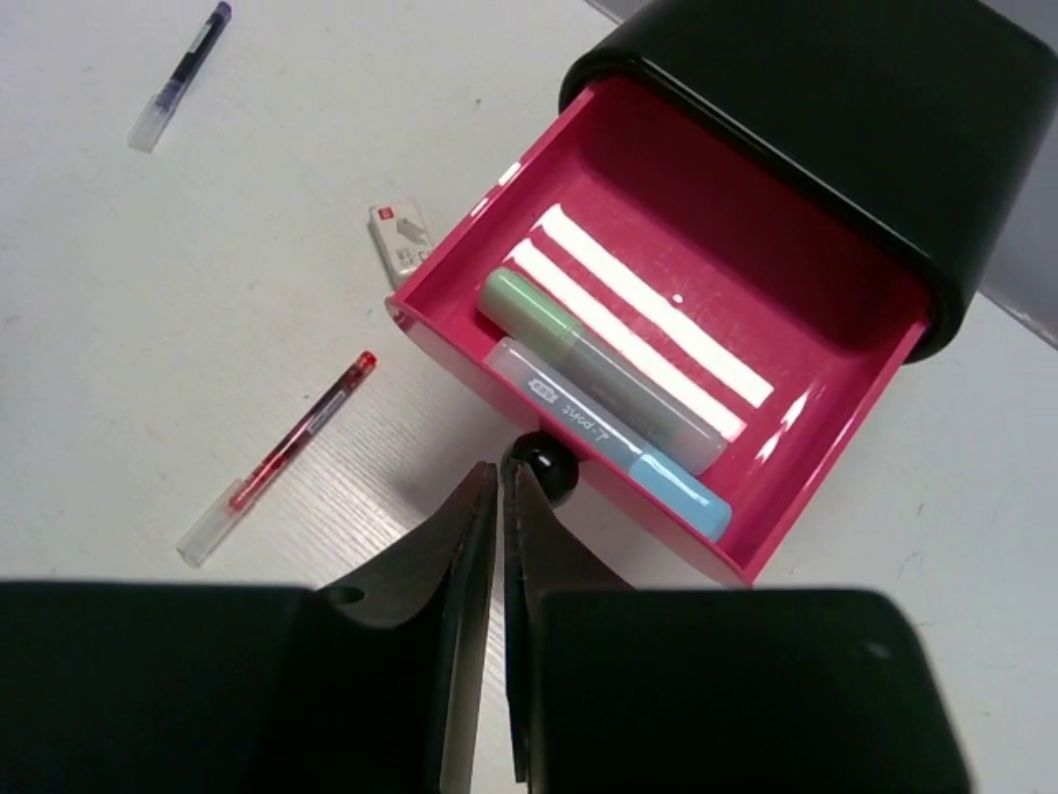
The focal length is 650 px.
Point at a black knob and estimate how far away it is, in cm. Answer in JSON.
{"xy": [556, 467], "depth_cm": 24.1}
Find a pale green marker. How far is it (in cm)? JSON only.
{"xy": [513, 301], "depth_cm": 26.5}
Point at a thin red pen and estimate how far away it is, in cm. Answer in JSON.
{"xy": [237, 500], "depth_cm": 32.6}
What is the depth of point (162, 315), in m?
0.365
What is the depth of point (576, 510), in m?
0.368
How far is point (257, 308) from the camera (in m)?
0.379
